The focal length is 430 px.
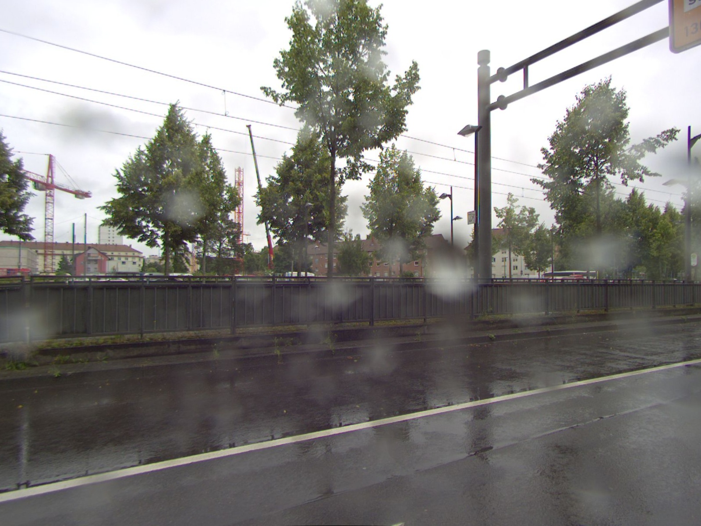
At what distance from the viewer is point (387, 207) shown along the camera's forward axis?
22876 millimetres

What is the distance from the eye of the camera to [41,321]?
5.87 metres

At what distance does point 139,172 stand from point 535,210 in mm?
25765

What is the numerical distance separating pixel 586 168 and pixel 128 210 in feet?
82.6

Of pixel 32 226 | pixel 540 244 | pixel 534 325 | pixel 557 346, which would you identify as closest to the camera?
pixel 534 325

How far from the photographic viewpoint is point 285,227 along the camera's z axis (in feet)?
105

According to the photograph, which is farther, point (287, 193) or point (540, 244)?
point (540, 244)

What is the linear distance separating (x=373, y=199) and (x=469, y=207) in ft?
39.6

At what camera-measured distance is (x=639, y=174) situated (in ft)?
42.1

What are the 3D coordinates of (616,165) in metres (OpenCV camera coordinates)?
(8.50, -2.99, 14.02)

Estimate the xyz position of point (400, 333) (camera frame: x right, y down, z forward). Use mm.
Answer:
(951, 1306, 8322)

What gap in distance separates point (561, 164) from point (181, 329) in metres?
13.2

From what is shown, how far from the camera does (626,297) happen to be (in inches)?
551

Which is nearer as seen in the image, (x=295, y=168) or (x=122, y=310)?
(x=122, y=310)

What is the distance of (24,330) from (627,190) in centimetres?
7051

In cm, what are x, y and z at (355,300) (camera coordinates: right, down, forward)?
(10, 73, 861)

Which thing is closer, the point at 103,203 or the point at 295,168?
the point at 103,203

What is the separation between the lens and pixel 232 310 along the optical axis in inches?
286

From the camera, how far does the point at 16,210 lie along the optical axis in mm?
24898

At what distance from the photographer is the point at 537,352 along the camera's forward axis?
1143 cm

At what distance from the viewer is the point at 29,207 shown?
25.9 meters

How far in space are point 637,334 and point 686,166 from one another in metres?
7.19

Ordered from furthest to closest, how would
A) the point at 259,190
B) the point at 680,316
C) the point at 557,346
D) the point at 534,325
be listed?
the point at 259,190, the point at 680,316, the point at 557,346, the point at 534,325
